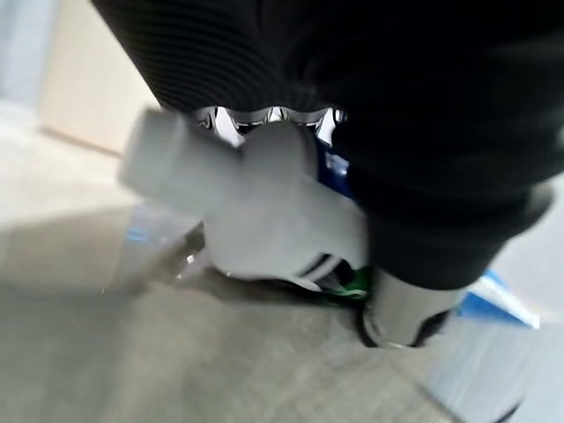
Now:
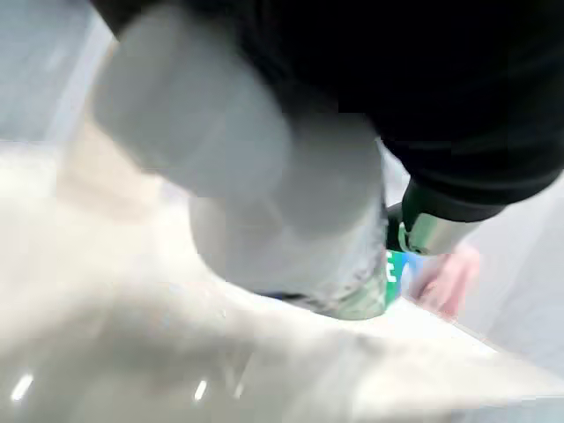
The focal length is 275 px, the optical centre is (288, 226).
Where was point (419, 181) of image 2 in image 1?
on the gripper
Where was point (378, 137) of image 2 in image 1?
on the gripper
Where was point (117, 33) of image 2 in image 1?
on the gripper
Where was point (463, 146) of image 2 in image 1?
on the gripper
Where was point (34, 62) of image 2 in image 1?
out of view
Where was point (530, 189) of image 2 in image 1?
on the gripper
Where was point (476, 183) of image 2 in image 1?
on the gripper
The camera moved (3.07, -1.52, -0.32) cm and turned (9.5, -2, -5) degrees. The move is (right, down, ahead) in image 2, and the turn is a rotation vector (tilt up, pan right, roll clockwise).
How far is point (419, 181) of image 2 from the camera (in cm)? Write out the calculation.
In image 1: it moves with the camera, so can't triangulate
Depth ≈ 8.5 cm
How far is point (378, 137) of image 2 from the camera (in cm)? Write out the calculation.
In image 1: it moves with the camera, so can't triangulate
Depth ≈ 7.0 cm
